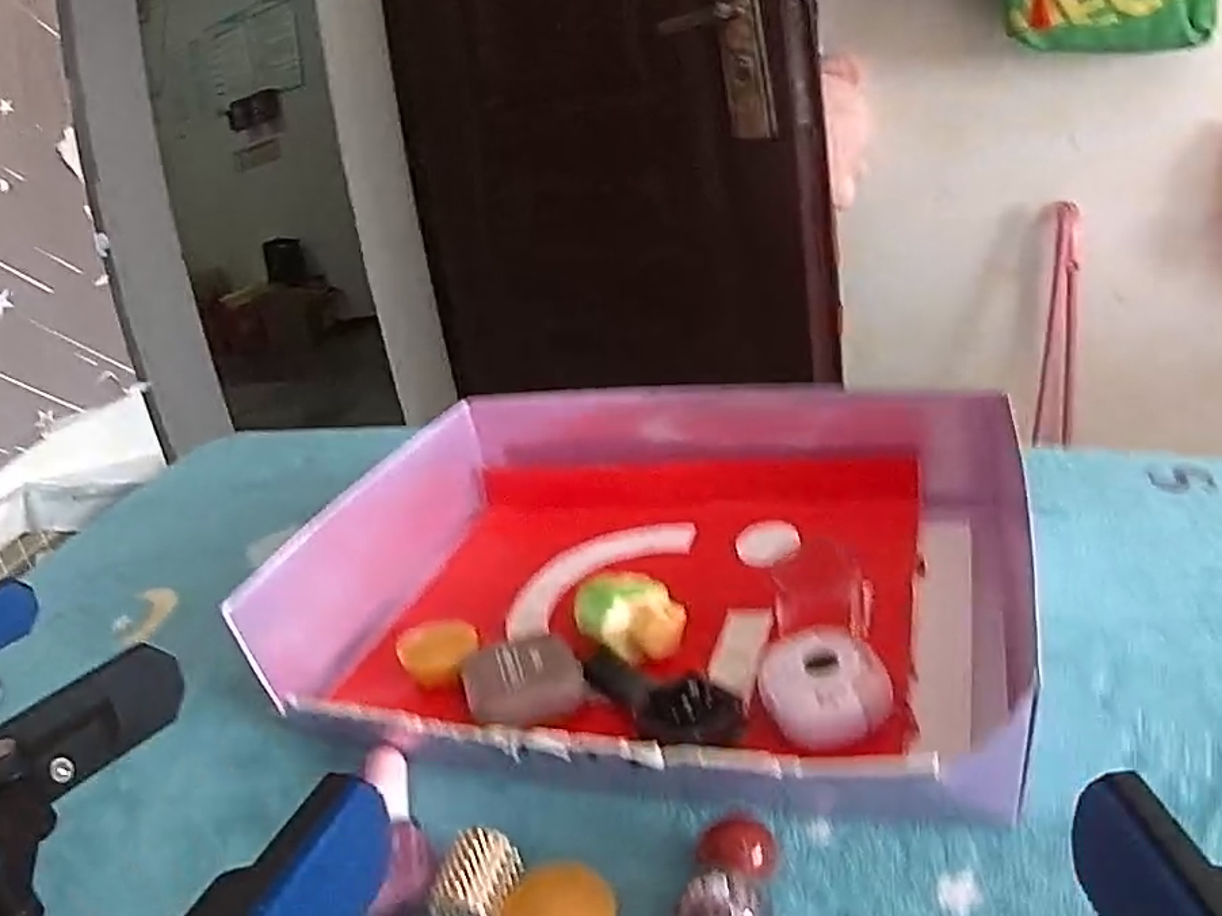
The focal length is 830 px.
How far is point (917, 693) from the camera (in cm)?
32.6
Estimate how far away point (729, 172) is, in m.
1.014
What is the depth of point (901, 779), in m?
0.246
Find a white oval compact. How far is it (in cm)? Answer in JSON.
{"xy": [820, 680], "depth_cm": 30.1}
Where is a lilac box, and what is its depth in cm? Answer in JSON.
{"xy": [301, 619], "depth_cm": 35.1}
